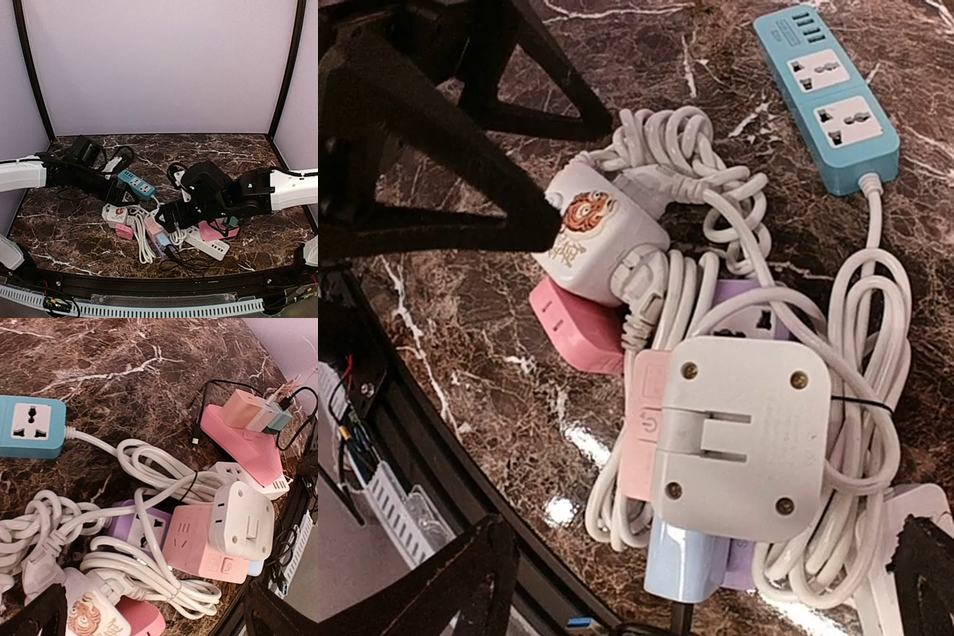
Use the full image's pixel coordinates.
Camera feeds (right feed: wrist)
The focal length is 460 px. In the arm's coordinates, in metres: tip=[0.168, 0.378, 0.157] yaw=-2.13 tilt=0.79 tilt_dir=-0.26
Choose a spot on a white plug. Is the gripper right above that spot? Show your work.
White plug: pixel (737, 437)
Going straight down, the gripper lands at: (745, 523)
Gap right in the picture ≈ -0.003 m
Gap up in the picture ≈ 0.028 m
Picture right, in the arm's axes = (cos(yaw), sin(yaw)) = (cos(-2.13), sin(-2.13)) = (-0.531, -0.848)
Picture up, in the arm's axes = (-sin(yaw), cos(yaw)) = (0.848, -0.531)
Move = gap right × picture right + gap up × picture up = -0.003 × (-0.531, -0.848) + 0.028 × (0.848, -0.531) = (0.025, -0.012) m
New position = tip + move = (0.168, 0.378) + (0.025, -0.012) = (0.193, 0.366) m
Distance to move = √(0.025² + (-0.012)²) = 0.028 m
Lined up (within 0.02 m)? 0.028 ≥ 0.02, so no
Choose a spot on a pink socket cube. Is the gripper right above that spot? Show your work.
Pink socket cube: pixel (639, 431)
Going straight down, the gripper lands at: (745, 523)
Gap right in the picture ≈ -0.044 m
Gap up in the picture ≈ 0.030 m
Picture right, in the arm's axes = (cos(yaw), sin(yaw)) = (cos(-2.13), sin(-2.13)) = (-0.531, -0.848)
Picture up, in the arm's axes = (-sin(yaw), cos(yaw)) = (0.848, -0.531)
Move = gap right × picture right + gap up × picture up = -0.044 × (-0.531, -0.848) + 0.030 × (0.848, -0.531) = (0.049, 0.021) m
New position = tip + move = (0.168, 0.378) + (0.049, 0.021) = (0.217, 0.399) m
Distance to move = √(0.049² + 0.021²) = 0.053 m
Lined up (within 0.02 m)? 0.053 ≥ 0.02, so no
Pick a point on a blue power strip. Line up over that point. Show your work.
Blue power strip: pixel (831, 94)
Going straight down, the gripper lands at: (745, 523)
Gap right in the picture ≈ 0.047 m
Gap up in the picture ≈ 0.231 m
Picture right, in the arm's axes = (cos(yaw), sin(yaw)) = (cos(-2.13), sin(-2.13)) = (-0.531, -0.848)
Picture up, in the arm's axes = (-sin(yaw), cos(yaw)) = (0.848, -0.531)
Move = gap right × picture right + gap up × picture up = 0.047 × (-0.531, -0.848) + 0.231 × (0.848, -0.531) = (0.171, -0.163) m
New position = tip + move = (0.168, 0.378) + (0.171, -0.163) = (0.339, 0.215) m
Distance to move = √(0.171² + (-0.163)²) = 0.236 m
Lined up already (within 0.02 m)? 0.236 ≥ 0.02, so no
